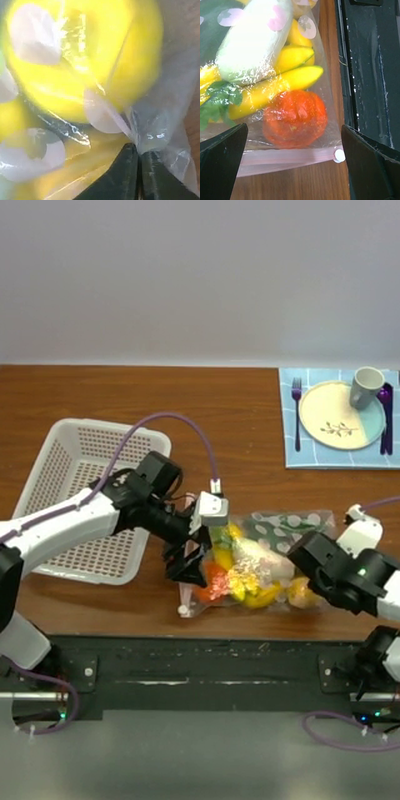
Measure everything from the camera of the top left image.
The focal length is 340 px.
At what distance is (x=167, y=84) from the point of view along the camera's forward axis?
183mm

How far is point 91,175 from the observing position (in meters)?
0.157

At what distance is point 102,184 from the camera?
9.8 cm

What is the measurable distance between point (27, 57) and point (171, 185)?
87mm

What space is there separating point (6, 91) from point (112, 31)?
0.060 m

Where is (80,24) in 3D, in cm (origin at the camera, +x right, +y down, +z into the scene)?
(-0.8, -3.2, 14.4)

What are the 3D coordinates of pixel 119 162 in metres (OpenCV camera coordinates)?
(0.007, 0.022, 0.119)

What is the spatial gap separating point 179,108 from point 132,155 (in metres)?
0.069

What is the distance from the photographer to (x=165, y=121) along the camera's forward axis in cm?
17.5

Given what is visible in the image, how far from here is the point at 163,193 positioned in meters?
0.087

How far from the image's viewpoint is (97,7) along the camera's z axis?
0.144 meters

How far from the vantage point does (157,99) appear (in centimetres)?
17.6

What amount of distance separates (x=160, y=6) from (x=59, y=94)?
7.6 cm

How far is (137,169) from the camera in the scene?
114mm

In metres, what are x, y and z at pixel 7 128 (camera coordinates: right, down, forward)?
(-0.042, 0.013, 0.162)

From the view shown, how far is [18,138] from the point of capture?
0.160 metres

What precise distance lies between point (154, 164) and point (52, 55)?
0.065 m
